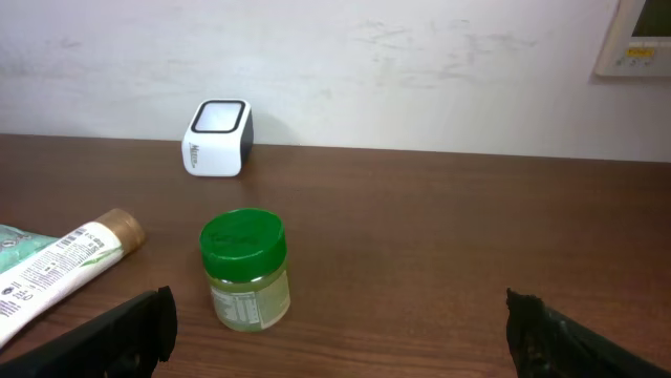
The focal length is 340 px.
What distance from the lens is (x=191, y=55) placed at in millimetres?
587

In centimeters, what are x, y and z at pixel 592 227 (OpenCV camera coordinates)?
(32.3, 4.9, 41.8)

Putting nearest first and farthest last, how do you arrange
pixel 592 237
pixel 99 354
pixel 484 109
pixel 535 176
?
pixel 99 354 < pixel 592 237 < pixel 535 176 < pixel 484 109

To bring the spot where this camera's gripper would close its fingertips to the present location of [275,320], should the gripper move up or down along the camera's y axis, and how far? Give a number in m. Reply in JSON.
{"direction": "down", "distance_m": 0.078}

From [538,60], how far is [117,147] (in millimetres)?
745

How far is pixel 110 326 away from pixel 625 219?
0.56 m

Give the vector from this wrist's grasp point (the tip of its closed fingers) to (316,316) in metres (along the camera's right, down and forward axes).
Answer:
(-0.014, 0.079, 0.206)

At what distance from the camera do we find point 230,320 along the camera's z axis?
27.9 cm

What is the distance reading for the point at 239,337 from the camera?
0.925 feet

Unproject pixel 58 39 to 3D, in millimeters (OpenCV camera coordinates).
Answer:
(-487, -263, 598)

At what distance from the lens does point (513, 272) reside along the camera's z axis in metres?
0.35

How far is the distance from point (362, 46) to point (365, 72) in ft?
0.14

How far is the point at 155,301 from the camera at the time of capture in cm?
9.0

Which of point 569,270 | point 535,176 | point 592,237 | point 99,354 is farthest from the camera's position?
point 535,176

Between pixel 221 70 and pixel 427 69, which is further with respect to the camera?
pixel 221 70

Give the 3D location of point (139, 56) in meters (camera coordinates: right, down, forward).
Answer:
(-0.341, -0.233, 0.598)

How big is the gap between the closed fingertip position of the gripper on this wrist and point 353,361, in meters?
0.20

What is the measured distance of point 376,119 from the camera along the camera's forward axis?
603 mm

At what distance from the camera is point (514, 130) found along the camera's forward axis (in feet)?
1.92

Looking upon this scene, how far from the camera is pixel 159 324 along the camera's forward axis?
92 mm

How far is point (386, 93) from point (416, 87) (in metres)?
0.05

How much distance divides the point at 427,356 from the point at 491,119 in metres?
0.45

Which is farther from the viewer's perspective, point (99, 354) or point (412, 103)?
point (412, 103)

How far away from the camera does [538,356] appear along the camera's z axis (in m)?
0.08

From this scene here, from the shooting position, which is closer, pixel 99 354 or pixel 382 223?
pixel 99 354

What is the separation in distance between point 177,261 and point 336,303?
0.18m

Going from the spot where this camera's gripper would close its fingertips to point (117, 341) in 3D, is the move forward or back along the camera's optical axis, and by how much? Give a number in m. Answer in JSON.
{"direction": "back", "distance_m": 0.020}
